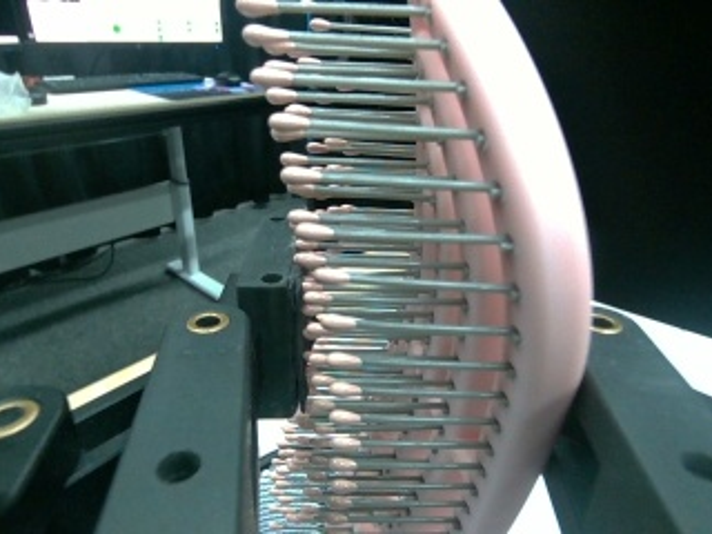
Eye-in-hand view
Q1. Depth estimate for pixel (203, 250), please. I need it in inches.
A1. 82.3 inches

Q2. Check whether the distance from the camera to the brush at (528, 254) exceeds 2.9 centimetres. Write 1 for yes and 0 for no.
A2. 1

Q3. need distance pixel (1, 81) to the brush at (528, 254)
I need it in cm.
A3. 120.3 centimetres

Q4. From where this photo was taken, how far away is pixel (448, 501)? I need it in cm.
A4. 8.8 centimetres

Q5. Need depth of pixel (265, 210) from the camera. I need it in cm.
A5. 250.1 centimetres

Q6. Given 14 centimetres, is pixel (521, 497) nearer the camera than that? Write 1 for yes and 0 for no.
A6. 1

